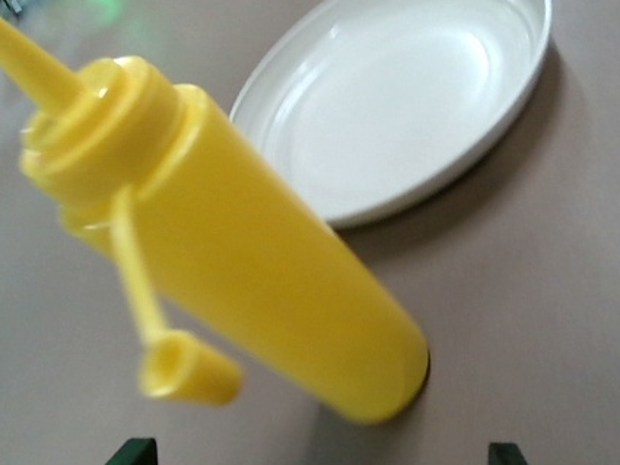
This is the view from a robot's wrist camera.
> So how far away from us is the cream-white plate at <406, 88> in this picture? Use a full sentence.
The depth of the cream-white plate at <406, 88> is 0.314 m.
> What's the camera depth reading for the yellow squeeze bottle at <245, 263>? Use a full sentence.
Seen from the camera, the yellow squeeze bottle at <245, 263> lies at a depth of 0.145 m.
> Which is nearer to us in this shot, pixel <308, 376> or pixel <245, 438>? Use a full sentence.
From the camera's viewpoint, the closer of pixel <308, 376> and pixel <245, 438> is pixel <308, 376>.
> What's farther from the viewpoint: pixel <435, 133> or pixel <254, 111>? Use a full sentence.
Depth comparison of pixel <435, 133> and pixel <254, 111>: the farther is pixel <254, 111>.
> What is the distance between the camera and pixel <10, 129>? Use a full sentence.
Relative to the camera, pixel <10, 129> sits at a depth of 0.697 m.
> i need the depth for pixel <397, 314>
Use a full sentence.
Seen from the camera, pixel <397, 314> lies at a depth of 0.201 m.
